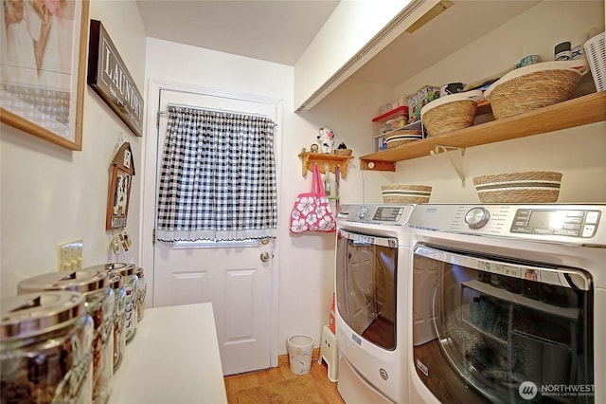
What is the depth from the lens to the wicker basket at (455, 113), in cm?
151.3
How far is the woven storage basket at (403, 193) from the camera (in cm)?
162.6
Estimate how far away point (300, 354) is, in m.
2.066
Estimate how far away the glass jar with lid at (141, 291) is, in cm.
108.2
